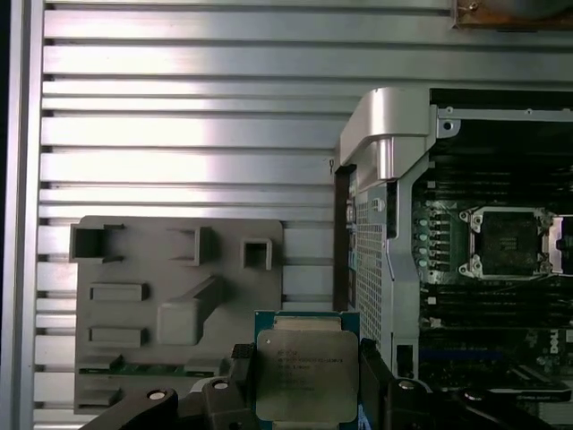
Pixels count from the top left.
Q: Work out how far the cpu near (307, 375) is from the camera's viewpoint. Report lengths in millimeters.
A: approx. 148 mm
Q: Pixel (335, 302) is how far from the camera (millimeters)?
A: approx. 368 mm
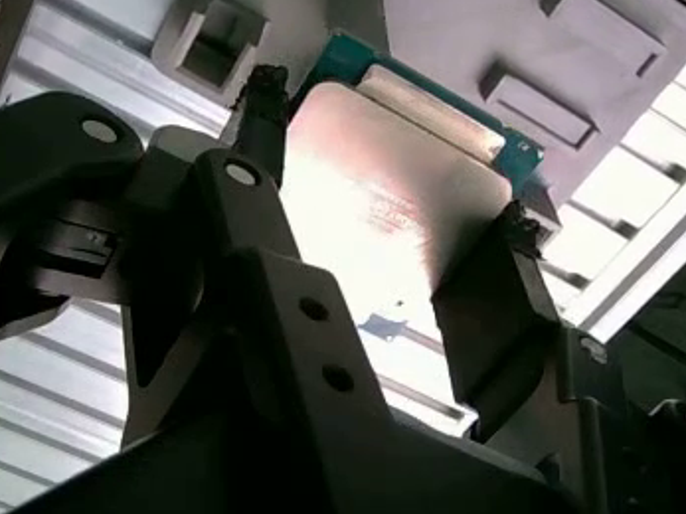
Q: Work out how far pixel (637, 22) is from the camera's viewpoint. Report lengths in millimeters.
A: approx. 359 mm
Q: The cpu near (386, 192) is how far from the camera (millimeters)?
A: approx. 147 mm
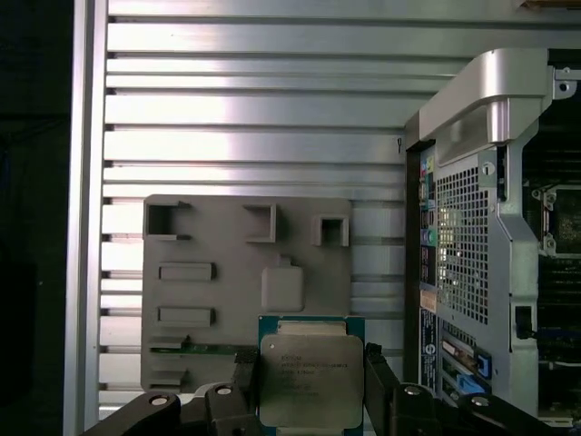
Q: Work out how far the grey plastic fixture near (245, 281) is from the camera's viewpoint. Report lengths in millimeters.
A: approx. 379 mm
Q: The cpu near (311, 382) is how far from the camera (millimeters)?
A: approx. 148 mm
